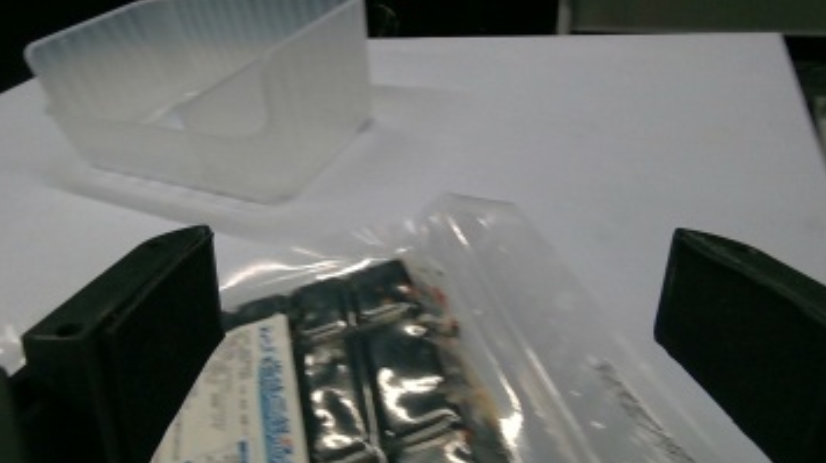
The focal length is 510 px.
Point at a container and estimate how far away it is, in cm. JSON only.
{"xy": [205, 122], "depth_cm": 31.5}
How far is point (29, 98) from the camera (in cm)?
56.7
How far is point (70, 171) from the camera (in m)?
0.400
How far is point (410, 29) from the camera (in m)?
2.033
